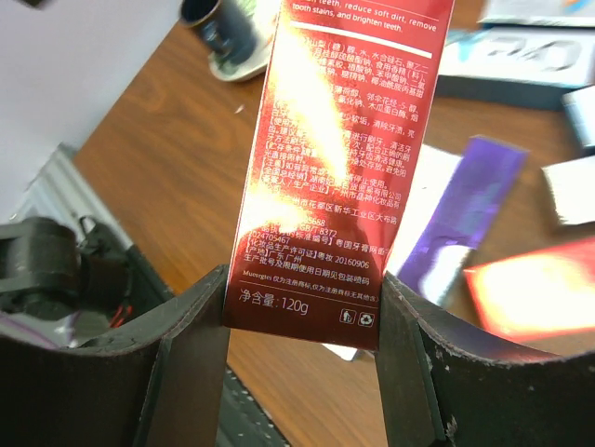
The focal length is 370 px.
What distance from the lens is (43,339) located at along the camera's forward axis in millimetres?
482

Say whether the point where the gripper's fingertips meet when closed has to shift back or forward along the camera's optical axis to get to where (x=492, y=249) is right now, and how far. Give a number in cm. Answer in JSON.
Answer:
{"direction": "forward", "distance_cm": 15.1}

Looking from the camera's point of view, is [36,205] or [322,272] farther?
[36,205]

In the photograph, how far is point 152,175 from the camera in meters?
0.487

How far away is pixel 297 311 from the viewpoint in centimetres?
11.9

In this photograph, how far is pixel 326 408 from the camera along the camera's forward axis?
0.319 meters

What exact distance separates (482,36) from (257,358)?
1.168 feet

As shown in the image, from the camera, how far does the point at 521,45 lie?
29.5 cm

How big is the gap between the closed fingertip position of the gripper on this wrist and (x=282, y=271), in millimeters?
32

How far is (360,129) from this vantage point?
0.381 feet

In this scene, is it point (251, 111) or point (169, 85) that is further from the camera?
point (169, 85)

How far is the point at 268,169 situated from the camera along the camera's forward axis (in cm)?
11.6

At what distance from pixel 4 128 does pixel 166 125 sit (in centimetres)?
24.1

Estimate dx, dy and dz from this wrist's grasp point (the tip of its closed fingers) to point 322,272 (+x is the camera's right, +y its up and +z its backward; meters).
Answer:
(0.007, 0.004, 0.031)

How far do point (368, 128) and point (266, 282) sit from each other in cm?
5.9

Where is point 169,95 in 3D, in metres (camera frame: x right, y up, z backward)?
(-0.192, 0.190, -0.517)

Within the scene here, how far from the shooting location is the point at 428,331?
80mm

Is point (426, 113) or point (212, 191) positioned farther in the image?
point (212, 191)

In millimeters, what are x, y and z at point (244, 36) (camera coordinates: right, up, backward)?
(-73, 233, -441)

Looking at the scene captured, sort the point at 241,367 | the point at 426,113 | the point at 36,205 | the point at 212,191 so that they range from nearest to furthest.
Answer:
the point at 426,113 < the point at 241,367 < the point at 212,191 < the point at 36,205

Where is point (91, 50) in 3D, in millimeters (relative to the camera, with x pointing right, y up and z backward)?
(-314, 262, -531)

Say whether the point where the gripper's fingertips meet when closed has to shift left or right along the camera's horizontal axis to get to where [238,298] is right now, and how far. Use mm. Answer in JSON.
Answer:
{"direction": "left", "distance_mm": 20}

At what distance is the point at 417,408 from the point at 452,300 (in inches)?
9.27

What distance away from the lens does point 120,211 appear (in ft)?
1.615

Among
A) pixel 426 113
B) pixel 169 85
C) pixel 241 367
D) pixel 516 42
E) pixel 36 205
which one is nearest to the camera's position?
pixel 426 113

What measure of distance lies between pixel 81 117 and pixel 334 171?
608 mm
